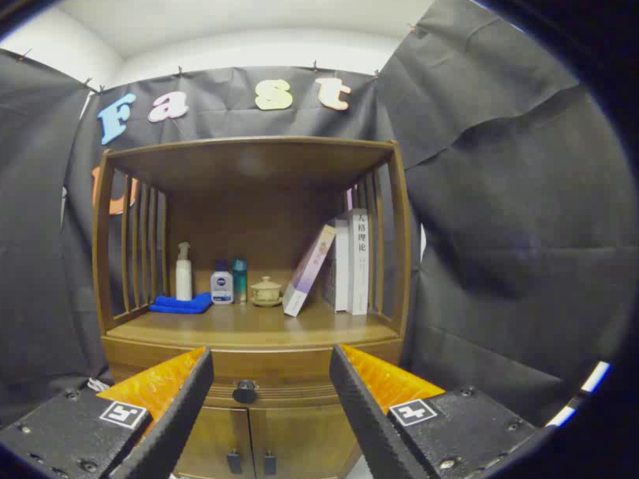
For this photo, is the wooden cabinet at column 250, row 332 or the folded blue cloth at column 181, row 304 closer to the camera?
wooden cabinet

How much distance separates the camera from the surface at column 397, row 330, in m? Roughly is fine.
0.41

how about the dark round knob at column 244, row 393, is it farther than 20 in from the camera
No

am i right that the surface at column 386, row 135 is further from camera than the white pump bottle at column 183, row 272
Yes

